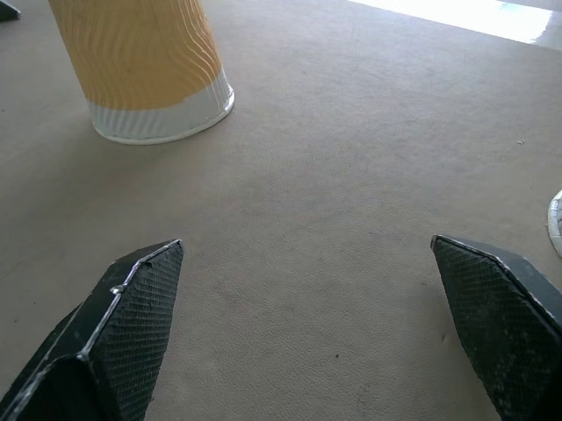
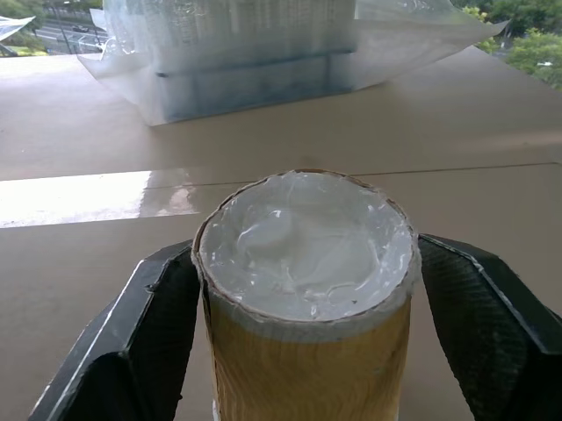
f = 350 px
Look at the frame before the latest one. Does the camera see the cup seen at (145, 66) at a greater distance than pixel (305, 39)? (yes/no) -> No.
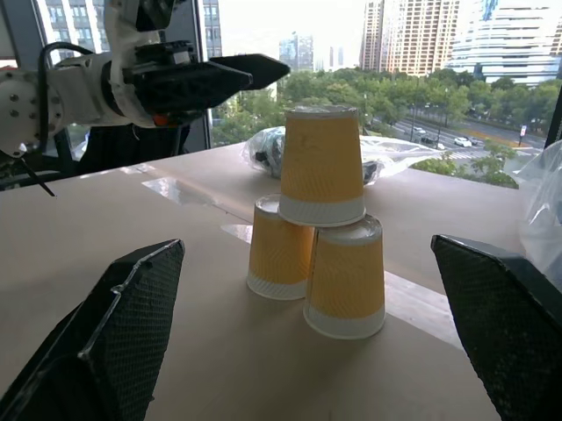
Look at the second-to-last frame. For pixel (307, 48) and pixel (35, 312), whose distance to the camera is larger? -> Pixel (307, 48).
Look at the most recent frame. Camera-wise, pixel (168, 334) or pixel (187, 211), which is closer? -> Pixel (168, 334).
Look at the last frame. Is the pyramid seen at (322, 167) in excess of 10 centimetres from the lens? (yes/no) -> Yes.
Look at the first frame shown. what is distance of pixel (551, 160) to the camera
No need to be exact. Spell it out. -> Fourteen centimetres.
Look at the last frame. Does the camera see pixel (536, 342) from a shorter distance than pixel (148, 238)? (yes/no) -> Yes.
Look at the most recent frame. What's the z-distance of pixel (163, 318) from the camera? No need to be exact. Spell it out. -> Eight centimetres.
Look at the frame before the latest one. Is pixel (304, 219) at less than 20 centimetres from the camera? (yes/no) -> Yes.
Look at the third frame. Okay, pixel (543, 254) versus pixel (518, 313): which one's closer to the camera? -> Pixel (518, 313).
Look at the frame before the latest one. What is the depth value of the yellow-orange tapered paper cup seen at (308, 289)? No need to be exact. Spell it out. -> Seven centimetres.
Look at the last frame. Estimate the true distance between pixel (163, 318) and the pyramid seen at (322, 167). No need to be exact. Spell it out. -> Nineteen centimetres.
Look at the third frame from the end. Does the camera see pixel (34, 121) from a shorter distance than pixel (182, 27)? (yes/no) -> No.
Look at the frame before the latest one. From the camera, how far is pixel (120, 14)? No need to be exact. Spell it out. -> Thirty centimetres.
